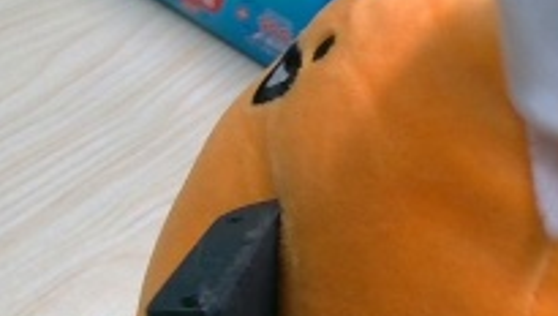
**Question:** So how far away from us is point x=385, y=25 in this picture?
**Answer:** Point x=385, y=25 has a depth from the camera of 8.5 centimetres.

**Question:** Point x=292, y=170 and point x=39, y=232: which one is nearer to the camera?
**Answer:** Comparing how far point x=292, y=170 and point x=39, y=232 are from the camera, the nearer is point x=292, y=170.

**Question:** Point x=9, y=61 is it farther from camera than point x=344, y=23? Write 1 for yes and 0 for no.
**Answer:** 1

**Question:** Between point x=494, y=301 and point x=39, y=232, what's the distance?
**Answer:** The straight-line distance between point x=494, y=301 and point x=39, y=232 is 19.0 centimetres.

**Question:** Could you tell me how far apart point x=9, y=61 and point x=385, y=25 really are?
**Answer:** From point x=9, y=61 to point x=385, y=25 it is 26.5 centimetres.

